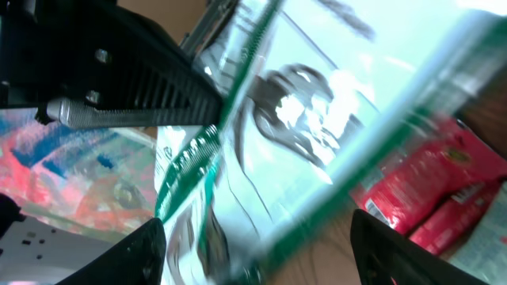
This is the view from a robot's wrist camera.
How far does the red snack packet at pixel (462, 210) lie from the point of view of this shot? 0.264 m from the camera.
Is it a move to the right to line the TCP up with the red snack packet at pixel (462, 210)? Yes or no? yes
